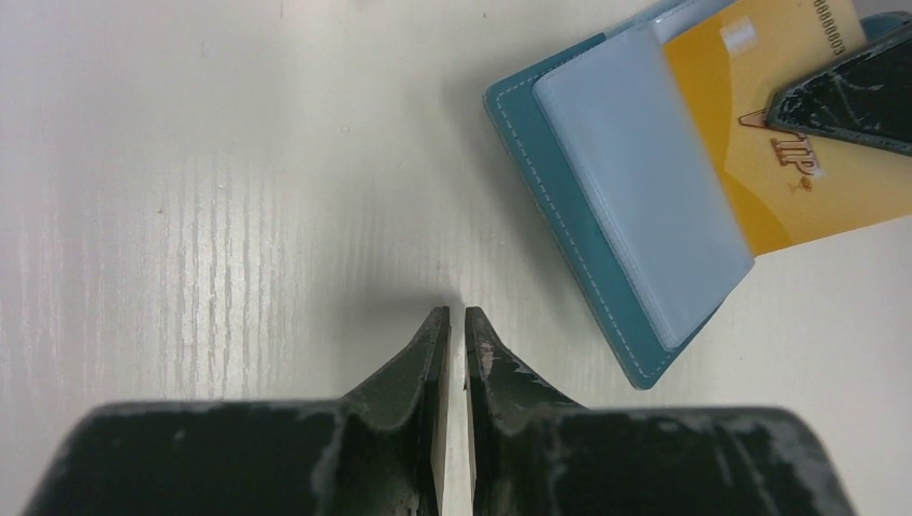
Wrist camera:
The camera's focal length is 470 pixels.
For the fingers to line up with the card holder at 560,215, the hand should shift 1.2 inches right.
